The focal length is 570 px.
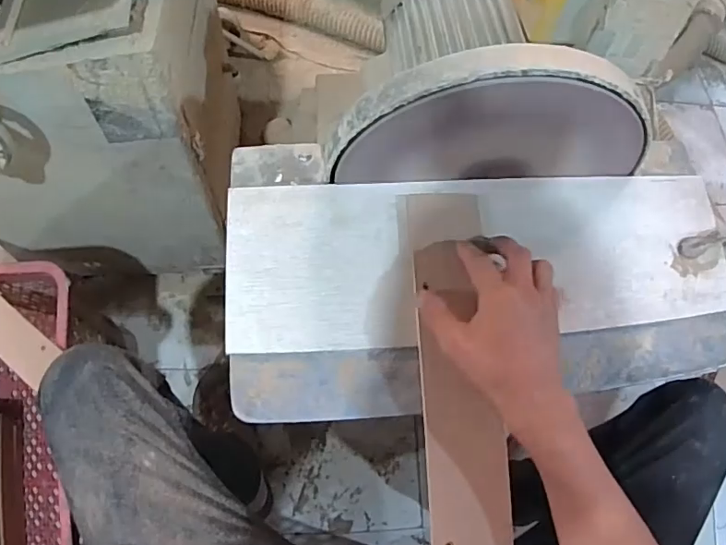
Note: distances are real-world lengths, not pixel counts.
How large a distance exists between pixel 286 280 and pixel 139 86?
0.902 ft

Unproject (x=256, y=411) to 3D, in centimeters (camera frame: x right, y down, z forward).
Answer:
(-8.7, 11.4, 45.2)

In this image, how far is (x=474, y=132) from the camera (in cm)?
45.8

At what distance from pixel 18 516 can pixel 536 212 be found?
0.990 metres

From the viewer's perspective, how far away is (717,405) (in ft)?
1.559

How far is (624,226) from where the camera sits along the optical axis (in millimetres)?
518

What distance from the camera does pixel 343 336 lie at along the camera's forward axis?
470mm

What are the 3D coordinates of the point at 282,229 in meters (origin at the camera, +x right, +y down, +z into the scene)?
(-0.071, -0.038, 0.498)

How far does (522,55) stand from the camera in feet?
1.237

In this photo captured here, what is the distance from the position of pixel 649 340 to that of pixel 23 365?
29.21 inches

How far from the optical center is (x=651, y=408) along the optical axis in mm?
525

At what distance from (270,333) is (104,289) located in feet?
2.350

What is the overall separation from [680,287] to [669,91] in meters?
1.032

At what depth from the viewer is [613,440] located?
0.532 meters

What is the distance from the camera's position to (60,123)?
58.7 centimetres

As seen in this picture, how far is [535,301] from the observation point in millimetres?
429

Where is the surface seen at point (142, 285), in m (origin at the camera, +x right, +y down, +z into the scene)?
(-0.424, 0.029, 1.038)
